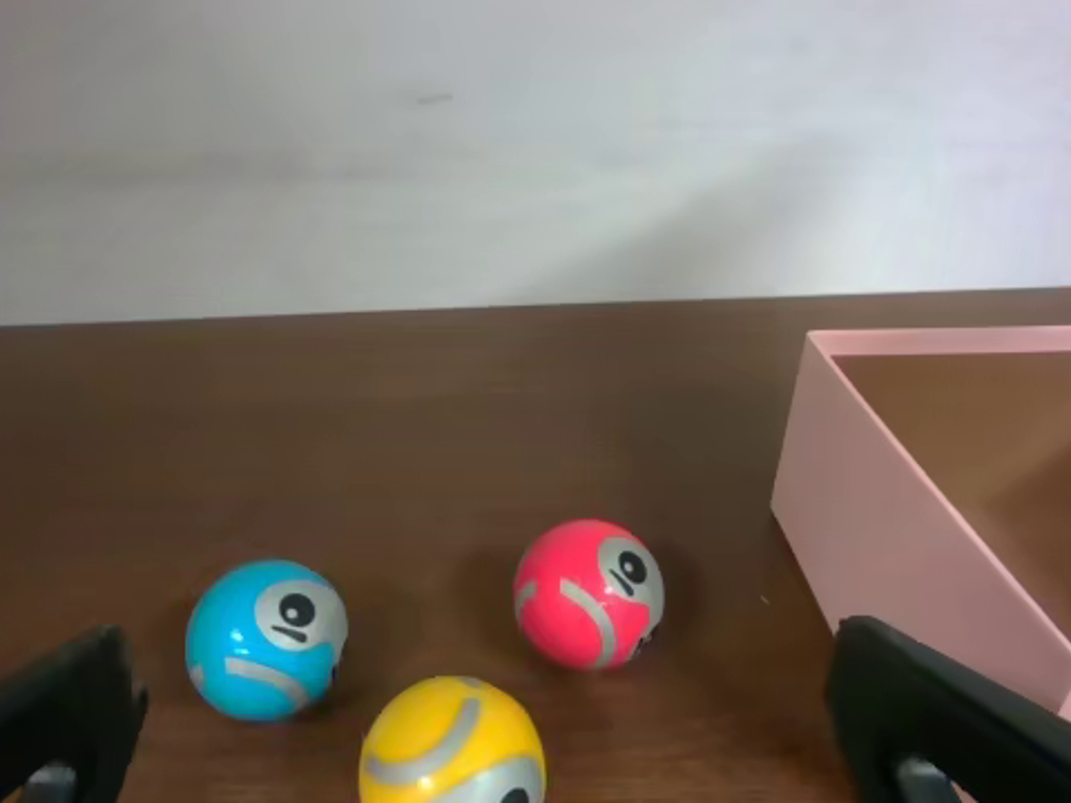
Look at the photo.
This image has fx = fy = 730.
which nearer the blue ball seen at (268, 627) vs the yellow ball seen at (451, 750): The yellow ball.
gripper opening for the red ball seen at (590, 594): 56 millimeters.
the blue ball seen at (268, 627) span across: 53 millimeters.
